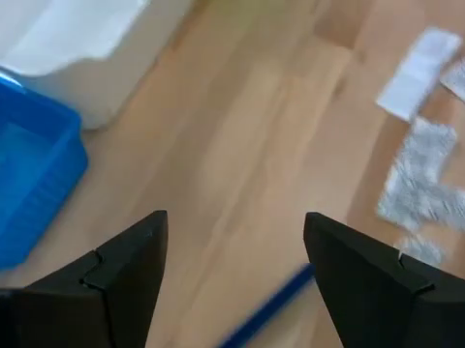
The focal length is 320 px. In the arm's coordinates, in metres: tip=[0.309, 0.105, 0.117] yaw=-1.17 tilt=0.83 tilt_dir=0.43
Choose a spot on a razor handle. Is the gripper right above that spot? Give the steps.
Razor handle: pixel (270, 306)
Spot straight below the gripper: (230, 282)
Gap right in the picture ≈ 0.025 m
Gap up in the picture ≈ -0.016 m
Picture right, in the arm's axes = (cos(yaw), sin(yaw)) = (cos(-1.17), sin(-1.17)) = (0.390, -0.921)
Picture up, in the arm's axes = (-sin(yaw), cos(yaw)) = (0.921, 0.390)
Move = gap right × picture right + gap up × picture up = 0.025 × (0.390, -0.921) + (-0.016) × (0.921, 0.390) = (-0.005, -0.029) m
Goal = tip + move = (0.309, 0.105) + (-0.005, -0.029) = (0.304, 0.076) m
Distance to move = √((-0.005)² + (-0.029)²) = 0.029 m
Lined up (within 0.02 m)? 0.029 ≥ 0.02, so no
